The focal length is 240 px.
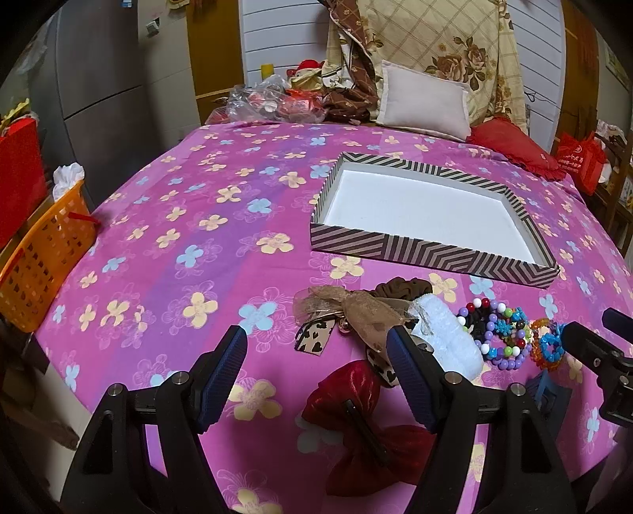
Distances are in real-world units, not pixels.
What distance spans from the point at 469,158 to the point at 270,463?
2.283ft

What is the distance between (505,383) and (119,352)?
0.378 meters

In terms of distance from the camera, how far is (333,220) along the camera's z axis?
0.309 meters

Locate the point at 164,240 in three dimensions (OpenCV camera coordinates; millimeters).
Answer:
(-220, -37, 301)

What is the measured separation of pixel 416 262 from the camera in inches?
9.74

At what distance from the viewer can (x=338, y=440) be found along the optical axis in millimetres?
140

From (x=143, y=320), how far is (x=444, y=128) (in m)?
1.060

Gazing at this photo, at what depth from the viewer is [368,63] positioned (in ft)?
2.393

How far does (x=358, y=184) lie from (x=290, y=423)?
0.347m

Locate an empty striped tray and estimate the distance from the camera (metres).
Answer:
(431, 252), 0.231 metres

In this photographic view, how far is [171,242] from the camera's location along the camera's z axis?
0.296m

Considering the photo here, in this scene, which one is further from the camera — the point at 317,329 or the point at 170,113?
the point at 170,113

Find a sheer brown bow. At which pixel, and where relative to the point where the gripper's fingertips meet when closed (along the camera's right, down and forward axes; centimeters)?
(351, 312), offset (2.4, -0.3, 3.2)

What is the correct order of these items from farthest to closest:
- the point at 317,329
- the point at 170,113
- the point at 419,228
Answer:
the point at 170,113 > the point at 419,228 > the point at 317,329

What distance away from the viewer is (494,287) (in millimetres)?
228

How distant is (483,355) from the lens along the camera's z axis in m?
0.172

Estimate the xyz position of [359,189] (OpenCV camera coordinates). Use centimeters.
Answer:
(6.6, -11.9, 36.5)

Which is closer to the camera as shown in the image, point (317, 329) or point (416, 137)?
point (317, 329)

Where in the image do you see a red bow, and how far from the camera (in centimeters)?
(356,398), 14.7 centimeters

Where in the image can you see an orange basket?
(44, 253)

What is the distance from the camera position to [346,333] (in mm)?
202
